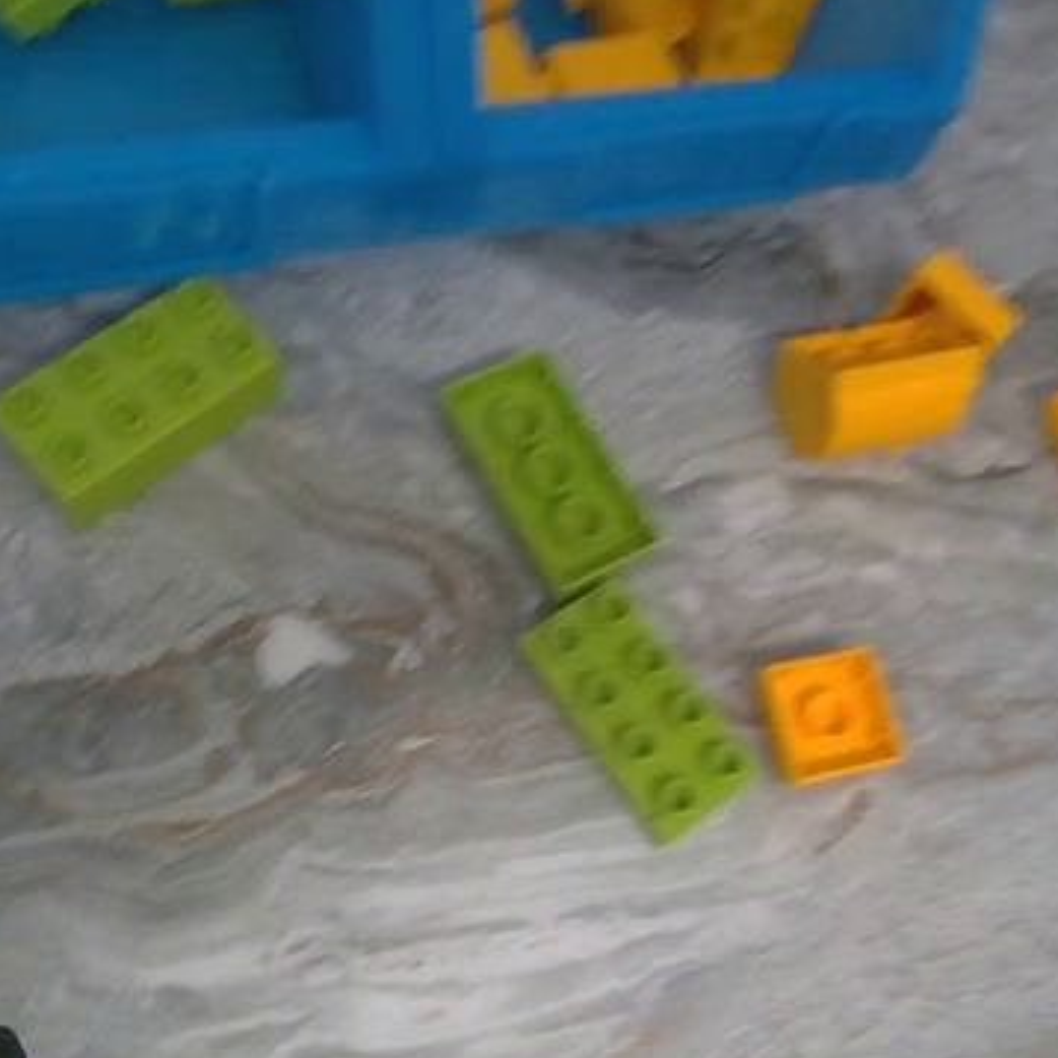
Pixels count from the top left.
How far does the small orange brick @ (831, 707) lie from the point of view of this shot?

It's about 30.7 cm away.

What would you say the width of the green studs-up brick @ (607, 669) is?

3.2 cm, roughly.

What's your best estimate of how long the green studs-up brick @ (607, 669) is?

Approximately 6.3 cm.

Let me know the depth of the green studs-up brick @ (607, 669).

Looks like 29.4 cm.

Please give distance of the small orange brick @ (831, 707) from the green studs-up brick @ (607, 669).

It comes to 6.2 cm.

